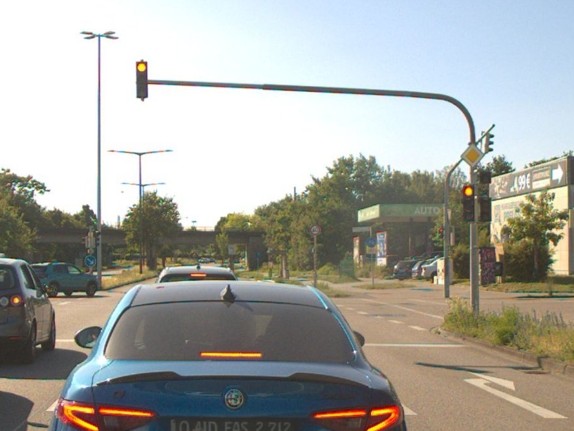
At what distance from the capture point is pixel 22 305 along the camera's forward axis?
51.2 ft

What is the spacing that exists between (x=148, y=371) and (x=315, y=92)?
67.8ft

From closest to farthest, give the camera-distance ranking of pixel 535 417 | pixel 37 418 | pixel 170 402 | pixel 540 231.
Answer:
pixel 170 402
pixel 37 418
pixel 535 417
pixel 540 231

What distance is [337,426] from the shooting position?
4587 mm

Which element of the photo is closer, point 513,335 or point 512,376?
point 512,376

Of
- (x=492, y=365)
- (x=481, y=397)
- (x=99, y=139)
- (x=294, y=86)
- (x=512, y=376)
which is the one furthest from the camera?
(x=99, y=139)

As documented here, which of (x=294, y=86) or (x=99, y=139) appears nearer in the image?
(x=294, y=86)

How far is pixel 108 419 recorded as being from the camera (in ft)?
15.2

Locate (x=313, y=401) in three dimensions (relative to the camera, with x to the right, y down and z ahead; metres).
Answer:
(0.12, 0.78, 4.56)

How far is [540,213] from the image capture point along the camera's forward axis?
54675 millimetres

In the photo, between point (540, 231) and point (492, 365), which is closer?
point (492, 365)

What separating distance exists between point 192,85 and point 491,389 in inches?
518

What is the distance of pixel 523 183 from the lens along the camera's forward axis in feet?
211

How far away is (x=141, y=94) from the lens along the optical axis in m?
24.4

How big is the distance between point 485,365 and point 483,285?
4005 cm

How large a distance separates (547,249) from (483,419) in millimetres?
46149

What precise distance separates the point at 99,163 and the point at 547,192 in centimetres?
2522

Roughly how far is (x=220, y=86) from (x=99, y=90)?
37.7 m

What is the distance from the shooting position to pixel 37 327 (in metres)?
16.2

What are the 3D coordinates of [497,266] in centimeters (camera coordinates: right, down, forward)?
(1121, 264, 5641)

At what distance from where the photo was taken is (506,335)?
20.0 metres

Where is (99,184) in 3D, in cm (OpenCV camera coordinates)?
(-1101, -176, 6088)

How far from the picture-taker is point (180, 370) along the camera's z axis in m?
4.65
